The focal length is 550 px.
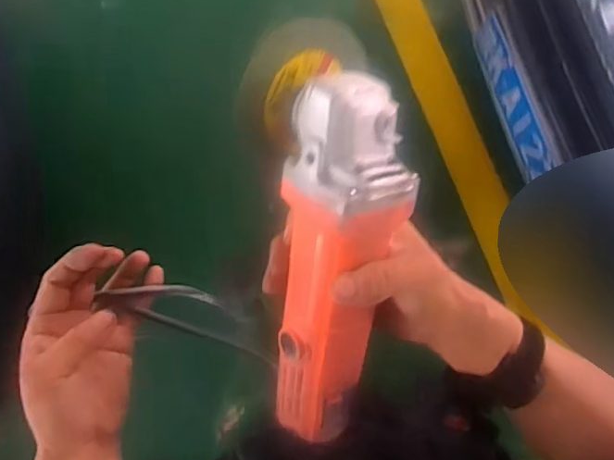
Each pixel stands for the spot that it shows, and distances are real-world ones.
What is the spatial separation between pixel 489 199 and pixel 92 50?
1.267 meters

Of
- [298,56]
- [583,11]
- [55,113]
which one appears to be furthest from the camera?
[55,113]

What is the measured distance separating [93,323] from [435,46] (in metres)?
1.437

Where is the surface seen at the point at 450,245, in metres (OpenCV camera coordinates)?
(0.431, 0.047, 1.656)

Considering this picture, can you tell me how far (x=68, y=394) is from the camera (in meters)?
0.378

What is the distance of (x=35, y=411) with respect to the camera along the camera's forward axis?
0.375m

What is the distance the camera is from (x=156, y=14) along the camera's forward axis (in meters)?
1.702

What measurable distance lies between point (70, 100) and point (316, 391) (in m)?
1.545

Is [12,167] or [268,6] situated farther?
[268,6]

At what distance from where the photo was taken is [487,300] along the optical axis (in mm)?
392

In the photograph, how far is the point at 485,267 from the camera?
1.584 metres

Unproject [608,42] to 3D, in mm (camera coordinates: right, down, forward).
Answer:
(473, -294, 865)

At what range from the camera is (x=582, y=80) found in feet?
3.100

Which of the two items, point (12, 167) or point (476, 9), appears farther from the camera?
point (12, 167)

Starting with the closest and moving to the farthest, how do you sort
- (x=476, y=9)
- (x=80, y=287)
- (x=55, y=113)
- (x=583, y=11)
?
(x=80, y=287) < (x=583, y=11) < (x=476, y=9) < (x=55, y=113)

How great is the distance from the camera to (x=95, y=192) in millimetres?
1687

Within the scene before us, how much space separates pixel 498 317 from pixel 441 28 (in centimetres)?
187.9

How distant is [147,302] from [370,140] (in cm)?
24.6

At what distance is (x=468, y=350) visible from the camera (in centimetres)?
39.9

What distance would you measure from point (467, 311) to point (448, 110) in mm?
1316

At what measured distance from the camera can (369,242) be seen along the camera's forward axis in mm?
330

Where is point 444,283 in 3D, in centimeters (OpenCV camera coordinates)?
(8.7, 3.4, 35.2)

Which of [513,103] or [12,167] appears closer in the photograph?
[513,103]
